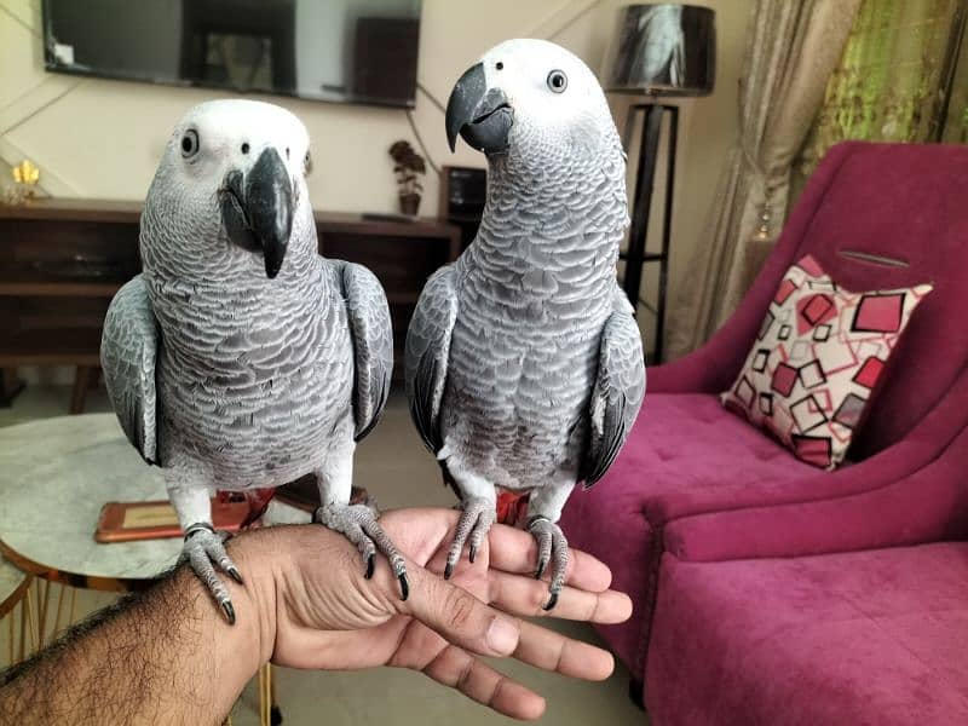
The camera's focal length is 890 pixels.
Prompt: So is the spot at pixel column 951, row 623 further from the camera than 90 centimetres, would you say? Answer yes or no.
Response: Yes

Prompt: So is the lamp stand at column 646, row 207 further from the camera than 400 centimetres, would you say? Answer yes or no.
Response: No

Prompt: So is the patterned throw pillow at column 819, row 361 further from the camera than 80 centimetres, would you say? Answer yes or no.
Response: Yes

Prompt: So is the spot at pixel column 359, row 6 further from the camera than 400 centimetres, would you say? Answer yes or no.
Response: No

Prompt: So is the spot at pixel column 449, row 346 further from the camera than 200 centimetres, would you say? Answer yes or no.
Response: No

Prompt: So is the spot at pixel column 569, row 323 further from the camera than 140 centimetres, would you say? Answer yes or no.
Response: No

